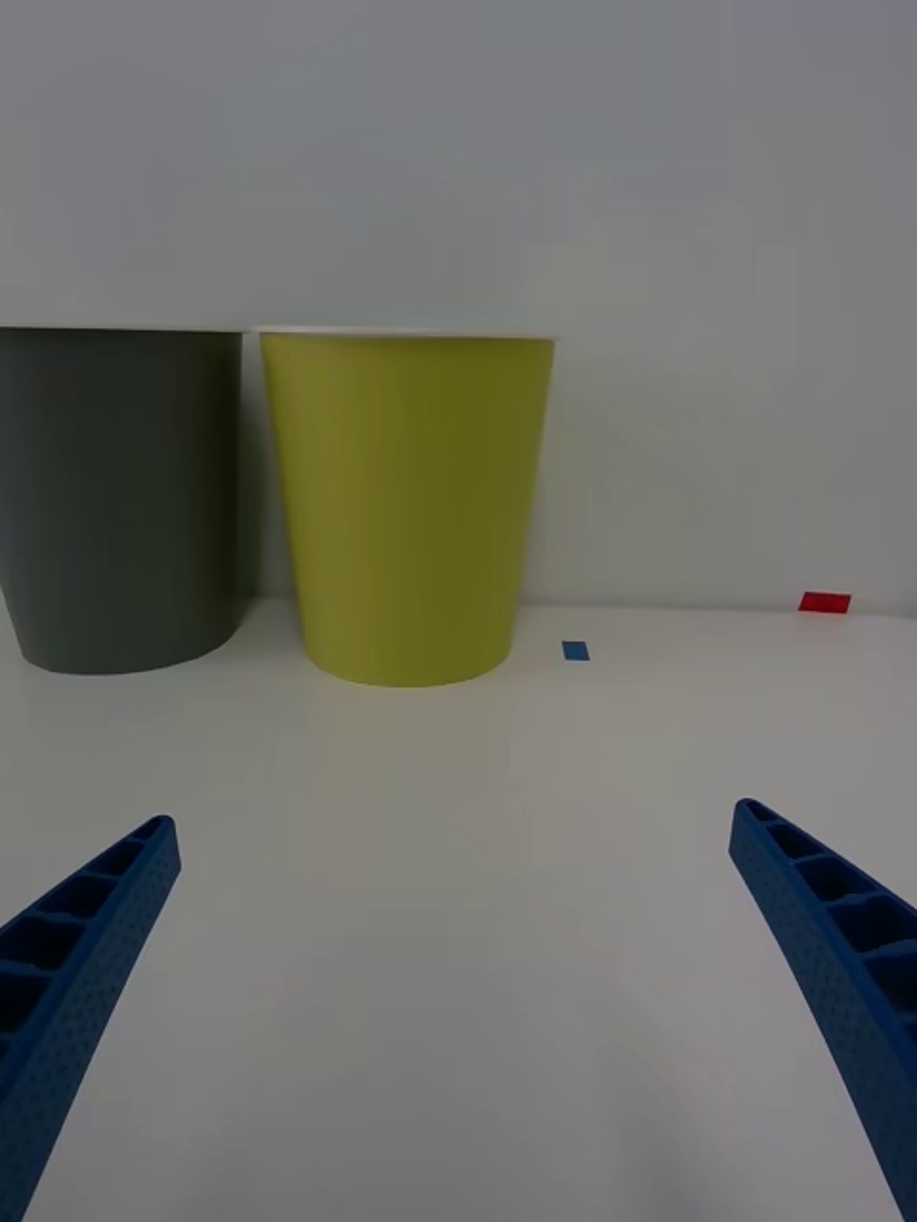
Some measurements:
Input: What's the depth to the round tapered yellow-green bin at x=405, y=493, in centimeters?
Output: 45.4 centimeters
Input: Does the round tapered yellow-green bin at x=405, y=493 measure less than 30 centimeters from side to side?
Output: Yes
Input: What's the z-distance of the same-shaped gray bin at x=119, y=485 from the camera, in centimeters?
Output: 46.9 centimeters
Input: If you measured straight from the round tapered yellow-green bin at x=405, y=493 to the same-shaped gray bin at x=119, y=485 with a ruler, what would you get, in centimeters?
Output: 18.2 centimeters
